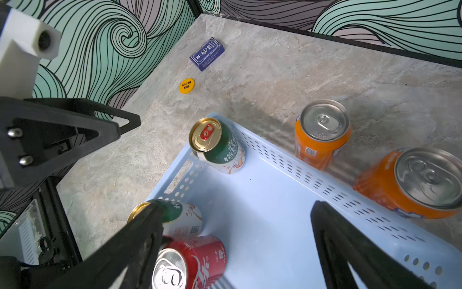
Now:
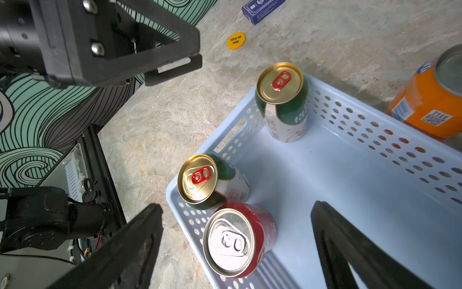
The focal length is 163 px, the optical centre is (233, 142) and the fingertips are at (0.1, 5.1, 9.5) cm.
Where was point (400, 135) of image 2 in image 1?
[296, 165]
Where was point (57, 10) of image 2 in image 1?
out of view
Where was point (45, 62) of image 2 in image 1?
out of view
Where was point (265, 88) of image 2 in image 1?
[195, 139]
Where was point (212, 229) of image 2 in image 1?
[155, 269]
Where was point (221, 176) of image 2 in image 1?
[164, 219]
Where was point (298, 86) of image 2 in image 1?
[219, 135]
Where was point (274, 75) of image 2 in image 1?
[202, 128]
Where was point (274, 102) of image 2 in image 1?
[202, 150]
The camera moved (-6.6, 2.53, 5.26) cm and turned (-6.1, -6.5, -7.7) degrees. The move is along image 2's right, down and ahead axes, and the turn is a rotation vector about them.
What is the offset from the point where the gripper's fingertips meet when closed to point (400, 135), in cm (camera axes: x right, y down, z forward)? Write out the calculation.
Same point in image 1: (296, 165)
Lens distortion: small
With the camera's turn undone = (296, 165) rotated by (6.1, 6.5, 7.7) degrees = (315, 158)
Shift in x = 315 - 400 = -85 px
Pixels from centre = 315 - 233 = 82 px
Depth = (focal length * move right - pixels from centre * move ahead) / shift = (163 * (-6.6) - 82 * 5.26) / (-85) = (-1075.8 - 431.32) / (-85) = -1507.12 / (-85) = 17.7 cm
Right of the camera = (x - centre x) * depth / focal length = (400 - 233) * 17.7 / 163 = 18.1 cm
Down from the camera = (y - centre y) * depth / focal length = (135 - 142) * 17.7 / 163 = -0.8 cm
From the fingertips = (right, down, depth) - fingertips = (18.1, -0.8, 17.7) - (0.1, 5.1, 9.5) = (18.0, -5.9, 8.2) cm
Between the fingers? no
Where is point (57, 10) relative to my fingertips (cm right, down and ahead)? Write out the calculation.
Same point in image 1: out of view, so can't triangulate
Depth by eye ~ 9.7 cm
Right of the camera ~ -10.5 cm
Down from the camera ~ -7.3 cm
From the fingertips = (right, down, depth) - fingertips = (-10.5, -7.3, 9.7) - (0.1, 5.1, 9.5) = (-10.6, -12.4, 0.2) cm
Between the fingers? no
